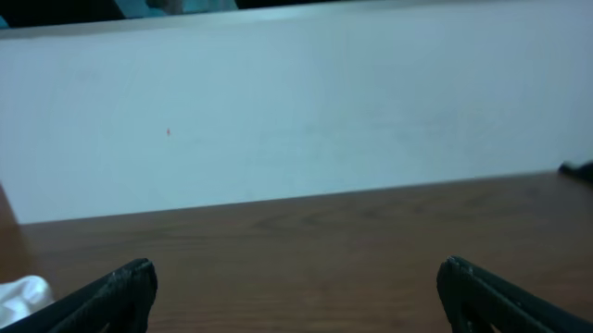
From where the picture was taken, the surface at [334, 141] is about 60.7 centimeters away.
The estimated depth of the surface at [203, 171] from the camera is 61.7 centimeters.
The camera sees the surface at [373, 139] at a depth of 61.0 centimeters.
The vector from the surface at [203, 171] to the surface at [268, 133] has a length of 15.6 centimeters.
Judging by eye, the surface at [123, 33] is 53.1 centimeters from the camera.
Straight-line distance, the surface at [255, 225] to the surface at [334, 141]: 22.6 centimeters.
Relative to the camera, the surface at [255, 225] sits at a depth of 54.7 centimeters.
